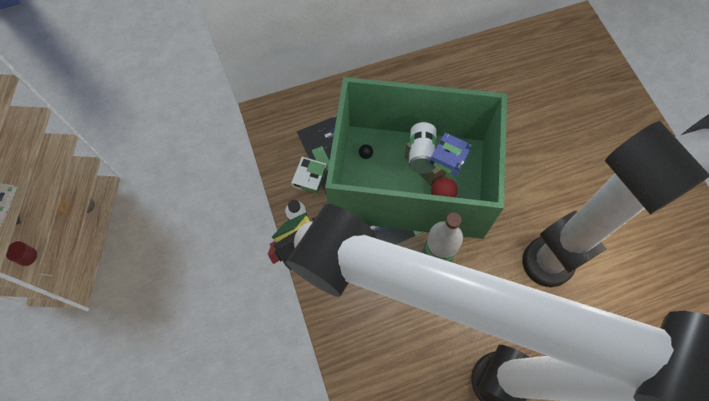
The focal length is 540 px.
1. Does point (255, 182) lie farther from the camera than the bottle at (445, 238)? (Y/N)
Y
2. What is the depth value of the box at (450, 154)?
~1.3 metres
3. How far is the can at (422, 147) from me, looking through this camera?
~1.3 metres
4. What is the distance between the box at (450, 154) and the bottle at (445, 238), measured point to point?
~0.2 metres
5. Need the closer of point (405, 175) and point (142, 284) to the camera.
point (405, 175)
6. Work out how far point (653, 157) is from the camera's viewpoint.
~0.8 metres
